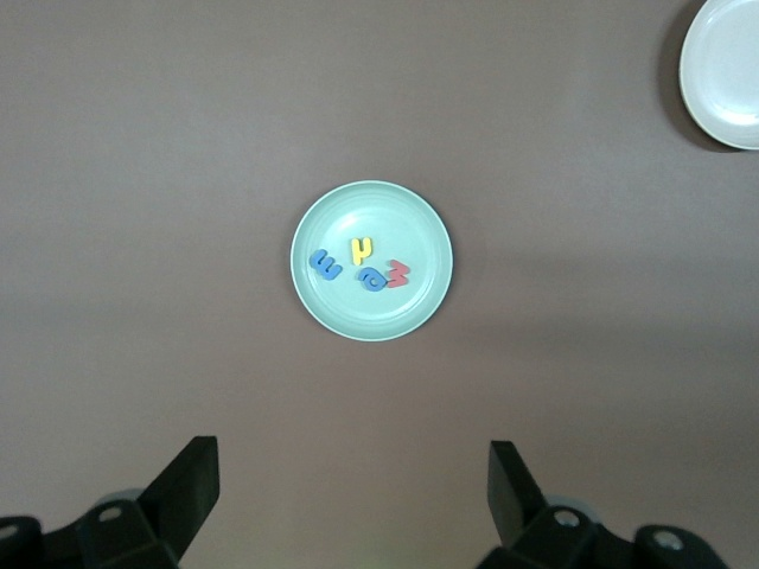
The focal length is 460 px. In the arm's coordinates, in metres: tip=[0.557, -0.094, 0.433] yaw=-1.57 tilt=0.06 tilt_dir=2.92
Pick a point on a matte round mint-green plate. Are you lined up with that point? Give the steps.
Matte round mint-green plate: at (362, 295)
Spot straight below the gripper: (379, 287)
Offset right in the image ≈ -0.023 m
Offset up in the image ≈ -0.011 m
Image right, in the arm's axes = (cos(yaw), sin(yaw)) = (cos(-1.57), sin(-1.57)) = (0.001, -1.000)
Image up, in the arm's axes = (-sin(yaw), cos(yaw)) = (1.000, 0.001)
Move = offset right × image right + offset up × image up = -0.023 × (0.001, -1.000) + (-0.011) × (1.000, 0.001) = (-0.011, 0.023) m
Target = tip + move = (0.557, -0.094) + (-0.011, 0.023) = (0.546, -0.071) m
Distance to move = √((-0.011)² + 0.023²) = 0.025 m
Lined up (within 0.02 m)? 0.025 ≥ 0.02, so no
